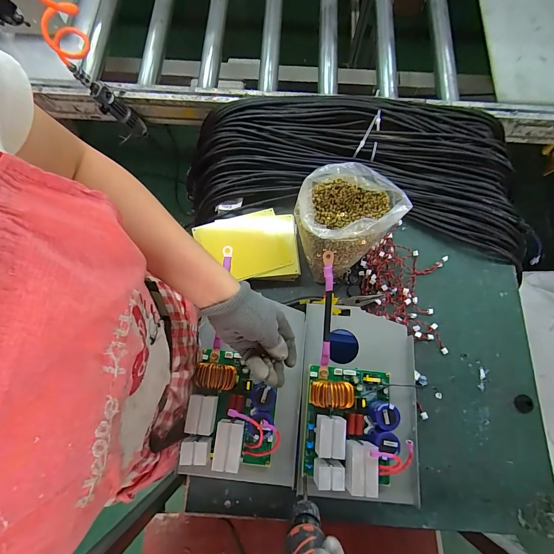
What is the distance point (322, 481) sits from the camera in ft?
1.277

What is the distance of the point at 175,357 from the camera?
390mm

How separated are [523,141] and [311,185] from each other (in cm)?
64.9

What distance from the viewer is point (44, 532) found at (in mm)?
177

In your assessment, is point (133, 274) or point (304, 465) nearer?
point (133, 274)

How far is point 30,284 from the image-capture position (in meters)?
0.161

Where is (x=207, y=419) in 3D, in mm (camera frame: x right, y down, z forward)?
(-89, 184, 413)

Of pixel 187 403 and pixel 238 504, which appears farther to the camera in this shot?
pixel 238 504

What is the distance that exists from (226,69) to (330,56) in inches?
13.00

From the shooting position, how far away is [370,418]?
0.466 metres

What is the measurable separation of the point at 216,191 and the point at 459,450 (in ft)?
2.158

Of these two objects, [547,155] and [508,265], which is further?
[547,155]

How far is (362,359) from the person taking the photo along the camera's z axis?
0.507 metres

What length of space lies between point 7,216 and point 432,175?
71.2 cm

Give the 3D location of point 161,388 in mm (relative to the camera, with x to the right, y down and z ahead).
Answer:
(-112, 108, 311)

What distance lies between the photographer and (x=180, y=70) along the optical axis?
3.388 ft

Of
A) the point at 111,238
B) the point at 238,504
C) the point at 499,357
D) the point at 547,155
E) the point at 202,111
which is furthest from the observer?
the point at 547,155

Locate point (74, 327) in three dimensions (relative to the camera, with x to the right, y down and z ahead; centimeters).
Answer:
(-11.3, 2.8, 17.9)

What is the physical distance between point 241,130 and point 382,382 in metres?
0.568

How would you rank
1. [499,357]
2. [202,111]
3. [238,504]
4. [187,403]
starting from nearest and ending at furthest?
[187,403]
[238,504]
[499,357]
[202,111]

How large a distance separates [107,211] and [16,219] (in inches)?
2.01

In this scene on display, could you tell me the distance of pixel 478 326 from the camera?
0.600 metres

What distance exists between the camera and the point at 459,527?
1.644 feet
